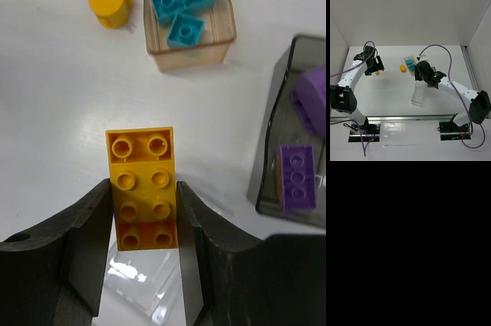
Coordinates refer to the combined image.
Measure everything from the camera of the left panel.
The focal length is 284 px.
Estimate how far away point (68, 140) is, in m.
0.328
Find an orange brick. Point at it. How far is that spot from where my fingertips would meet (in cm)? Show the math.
Where the fingertips would meet: at (144, 187), depth ~ 14.9 cm
Orange brick: at (140, 153), depth ~ 13.5 cm
Ahead = object depth - fingertip depth = 13.5 - 14.9 = -1.4 cm
Right of the fingertips ~ -0.2 cm
Down from the fingertips ~ -1.8 cm
Straight-line distance = sqrt(ahead**2 + right**2 + down**2) = sqrt((-1.4)**2 + (-0.2)**2 + (-1.8)**2) = 2.3 cm
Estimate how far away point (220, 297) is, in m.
0.057
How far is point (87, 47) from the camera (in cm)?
32.9
